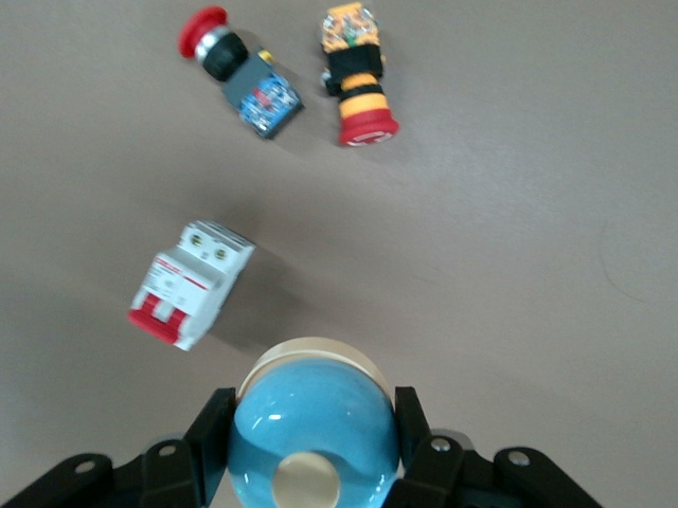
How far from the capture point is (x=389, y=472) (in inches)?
5.06

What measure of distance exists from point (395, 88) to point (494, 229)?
0.377 feet

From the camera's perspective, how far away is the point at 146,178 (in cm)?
28.7

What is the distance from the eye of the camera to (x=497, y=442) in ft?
1.01

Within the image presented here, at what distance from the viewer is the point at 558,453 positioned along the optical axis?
30.6cm

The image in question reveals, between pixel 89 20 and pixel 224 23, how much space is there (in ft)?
0.32

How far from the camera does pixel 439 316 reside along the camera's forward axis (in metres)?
0.29

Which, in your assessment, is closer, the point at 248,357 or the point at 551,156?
the point at 551,156

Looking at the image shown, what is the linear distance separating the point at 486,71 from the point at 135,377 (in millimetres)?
337

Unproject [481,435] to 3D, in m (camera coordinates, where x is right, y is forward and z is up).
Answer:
(0.106, 0.307, -0.136)

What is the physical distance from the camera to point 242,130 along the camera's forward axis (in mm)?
278

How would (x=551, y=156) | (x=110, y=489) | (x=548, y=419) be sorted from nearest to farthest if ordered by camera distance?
(x=110, y=489), (x=551, y=156), (x=548, y=419)

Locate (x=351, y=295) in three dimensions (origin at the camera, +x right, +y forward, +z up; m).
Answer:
(0.007, 0.294, -0.029)

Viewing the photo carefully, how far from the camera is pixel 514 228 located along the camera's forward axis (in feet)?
0.91

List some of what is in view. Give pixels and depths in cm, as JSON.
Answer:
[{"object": "blue domed bell", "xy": [313, 423], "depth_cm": 12.2}]

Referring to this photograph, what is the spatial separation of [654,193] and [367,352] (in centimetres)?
22.1

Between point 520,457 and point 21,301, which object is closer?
point 520,457

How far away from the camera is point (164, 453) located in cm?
11.0
